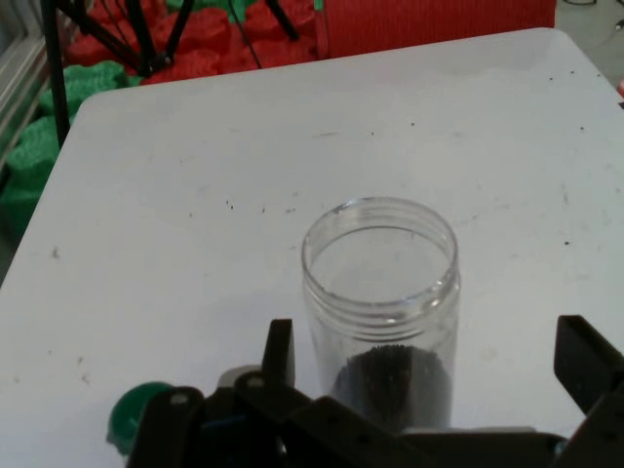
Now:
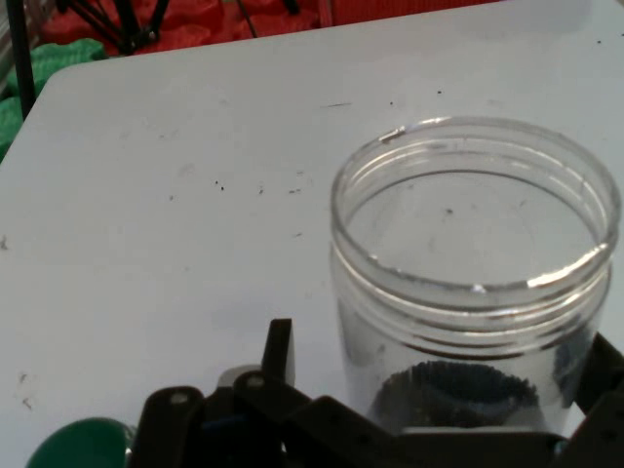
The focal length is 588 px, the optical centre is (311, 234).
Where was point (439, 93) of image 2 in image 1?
[412, 124]
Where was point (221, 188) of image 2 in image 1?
[231, 207]
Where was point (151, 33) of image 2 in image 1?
[167, 59]
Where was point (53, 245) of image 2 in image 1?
[96, 254]
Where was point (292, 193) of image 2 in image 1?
[289, 212]
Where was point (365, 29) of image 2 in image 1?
[354, 63]
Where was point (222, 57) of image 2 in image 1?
[230, 87]
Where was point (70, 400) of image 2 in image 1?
[118, 376]
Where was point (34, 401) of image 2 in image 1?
[90, 377]
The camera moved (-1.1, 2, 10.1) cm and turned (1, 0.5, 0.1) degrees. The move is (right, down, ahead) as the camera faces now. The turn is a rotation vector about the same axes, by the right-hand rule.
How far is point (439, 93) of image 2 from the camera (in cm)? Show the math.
In image 1: (412, 124)
Lens distortion: small
With the camera's turn undone = (412, 124) rotated by (-1, -0.5, -0.1) degrees = (406, 135)
Disparity in y = 135 - 93 = 42 px
Pixels from centre = 135 - 234 = -99 px
Depth = (focal length * move down - pixels from centre * move ahead) / disparity = (588 * 2 - (-99) * 10.1) / 42 = (1176 - (-999.9)) / 42 = 2175.9 / 42 = 51.8 cm
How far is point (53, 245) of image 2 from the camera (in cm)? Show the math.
In image 1: (96, 254)
Lens distortion: small
With the camera's turn undone = (96, 254) rotated by (-1, -0.5, -0.1) degrees = (90, 265)
Disparity in x = 90 - 53 = 37 px
Pixels from centre = 90 - 311 = -221 px
Depth = (focal length * move right - pixels from centre * move ahead) / disparity = (588 * (-1.1) - (-221) * 10.1) / 37 = (-646.8 - (-2232.1)) / 37 = 1585.3 / 37 = 42.8 cm
